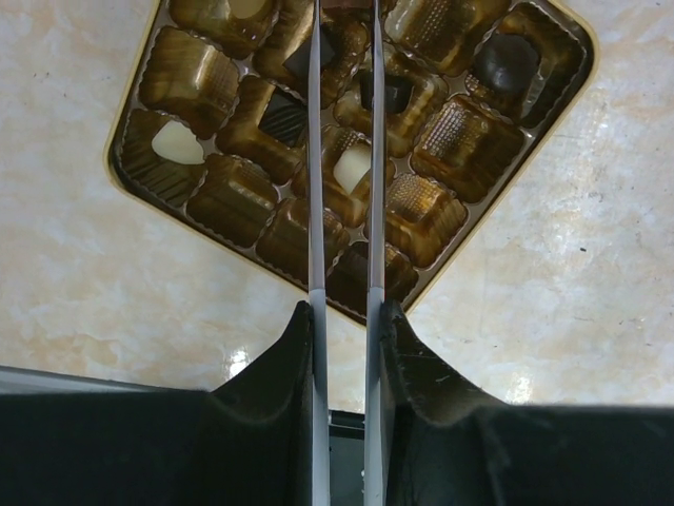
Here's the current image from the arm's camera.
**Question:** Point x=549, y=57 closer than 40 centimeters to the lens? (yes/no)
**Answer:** Yes

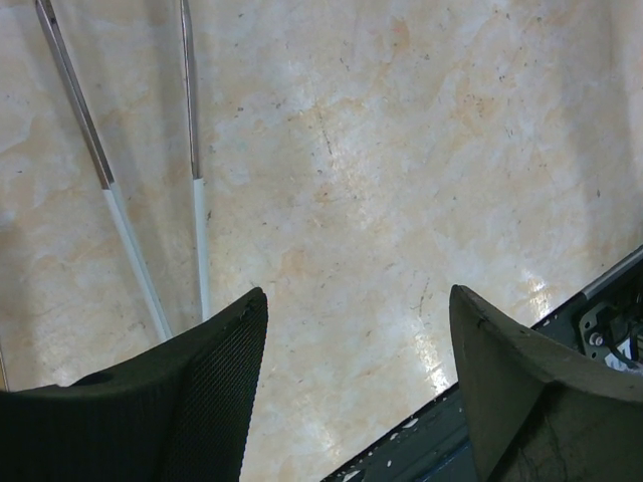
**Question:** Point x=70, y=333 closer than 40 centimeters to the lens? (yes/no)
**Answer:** Yes

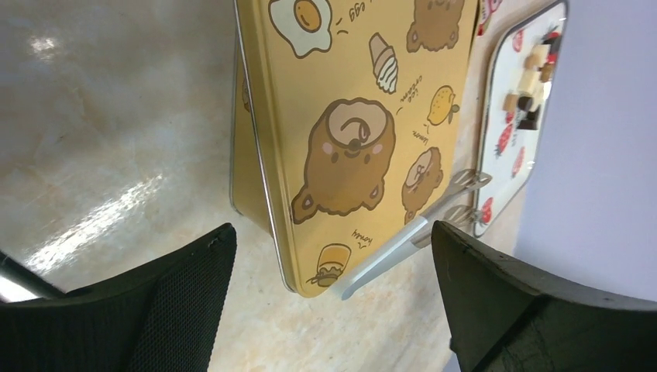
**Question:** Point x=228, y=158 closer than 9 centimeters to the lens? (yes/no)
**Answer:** No

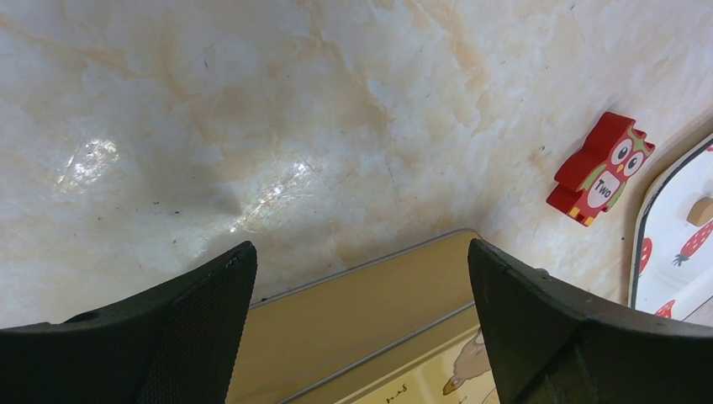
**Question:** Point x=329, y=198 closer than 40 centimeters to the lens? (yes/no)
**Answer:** Yes

